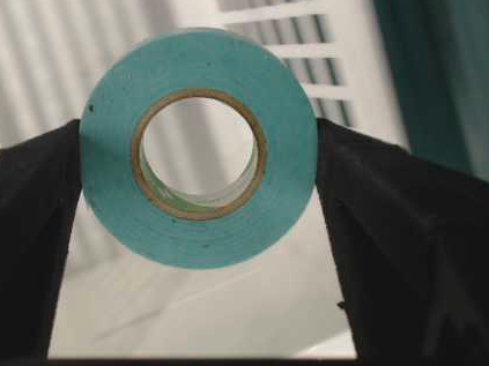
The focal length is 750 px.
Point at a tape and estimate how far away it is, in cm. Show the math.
Position in the image: (176, 228)
Edge pixels: (198, 29), (198, 267)
Size in pixels = 267 - 29 = 238 px
Physical size: about 5.1 cm
Depth = focal length * physical size / size in pixels = 750 * 5.1 / 238 = 16.1 cm
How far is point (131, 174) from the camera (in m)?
0.157
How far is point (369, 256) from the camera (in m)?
0.128
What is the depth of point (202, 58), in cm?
15.2
